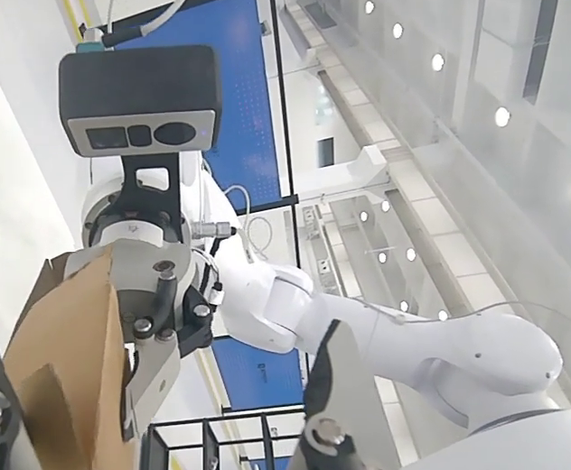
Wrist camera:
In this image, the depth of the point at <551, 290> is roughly 15 feet.
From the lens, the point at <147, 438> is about 8 feet away.
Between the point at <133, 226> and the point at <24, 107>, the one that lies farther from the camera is the point at <24, 107>.
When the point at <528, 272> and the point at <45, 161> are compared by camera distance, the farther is the point at <528, 272>.
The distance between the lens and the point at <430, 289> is 19 feet.
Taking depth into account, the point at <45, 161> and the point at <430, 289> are 16 feet apart.
